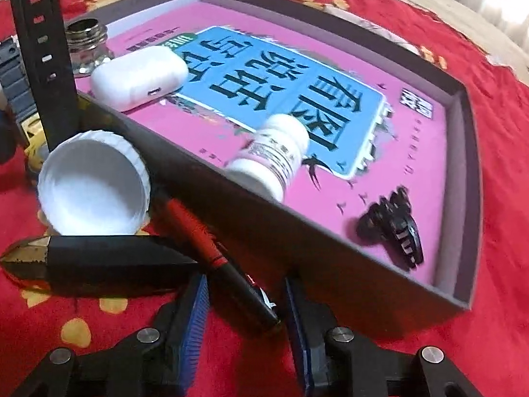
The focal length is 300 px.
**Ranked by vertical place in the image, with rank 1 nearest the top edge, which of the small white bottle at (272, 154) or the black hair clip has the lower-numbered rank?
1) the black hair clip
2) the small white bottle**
2)

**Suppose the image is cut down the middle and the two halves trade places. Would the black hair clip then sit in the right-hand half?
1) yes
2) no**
2)

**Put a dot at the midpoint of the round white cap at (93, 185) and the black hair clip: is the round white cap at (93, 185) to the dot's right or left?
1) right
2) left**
2)

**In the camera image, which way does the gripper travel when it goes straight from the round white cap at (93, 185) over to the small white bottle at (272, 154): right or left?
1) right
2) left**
1)

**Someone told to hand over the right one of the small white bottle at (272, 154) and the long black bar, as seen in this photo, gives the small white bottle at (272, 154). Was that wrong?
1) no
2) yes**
1)

